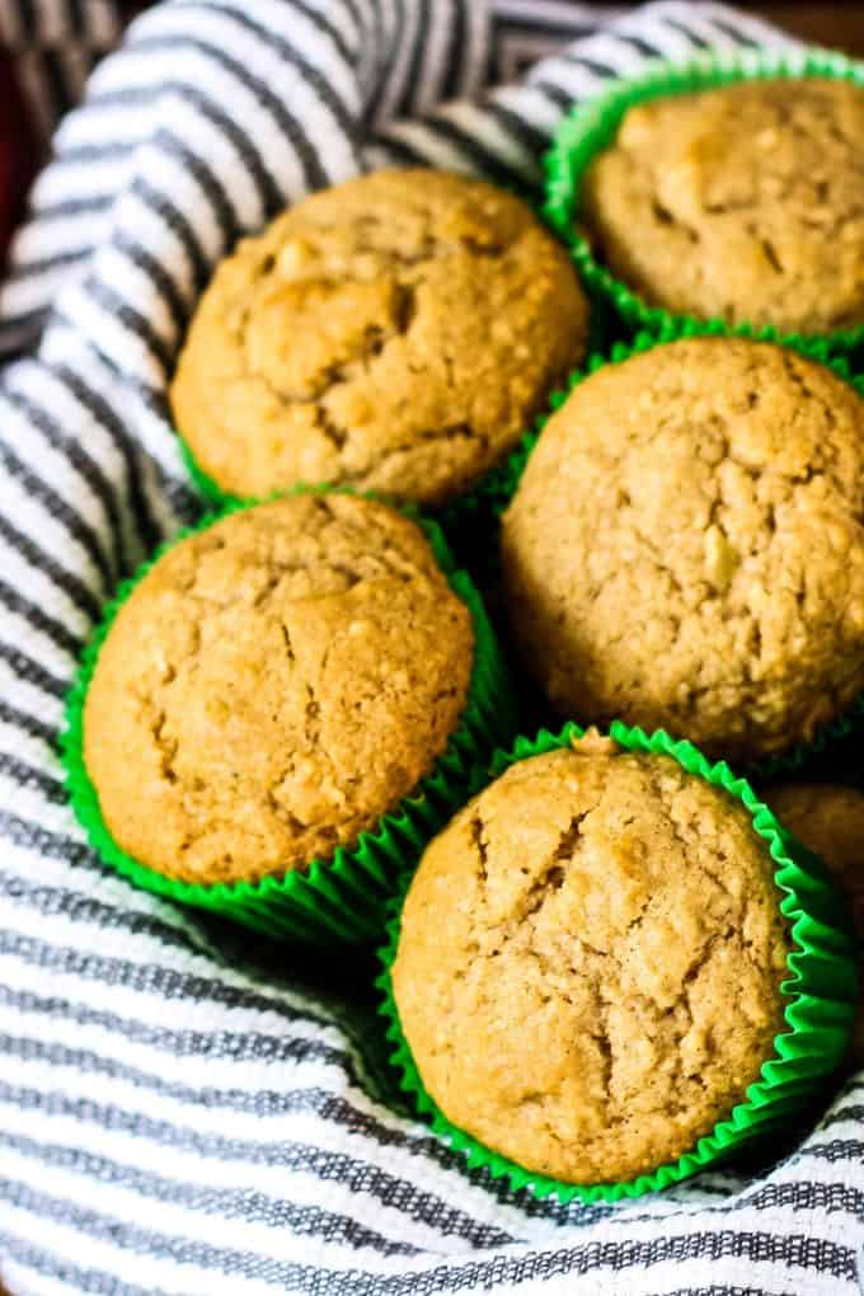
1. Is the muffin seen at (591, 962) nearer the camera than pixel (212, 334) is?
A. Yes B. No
A.
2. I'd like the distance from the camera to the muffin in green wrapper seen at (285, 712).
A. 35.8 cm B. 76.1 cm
A.
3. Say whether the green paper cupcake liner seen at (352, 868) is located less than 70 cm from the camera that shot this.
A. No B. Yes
B.
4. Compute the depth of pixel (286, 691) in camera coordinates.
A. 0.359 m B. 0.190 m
A.
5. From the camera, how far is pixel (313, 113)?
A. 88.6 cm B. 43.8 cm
B.
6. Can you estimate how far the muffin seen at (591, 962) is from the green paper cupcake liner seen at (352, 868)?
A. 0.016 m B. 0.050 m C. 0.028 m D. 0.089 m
B.
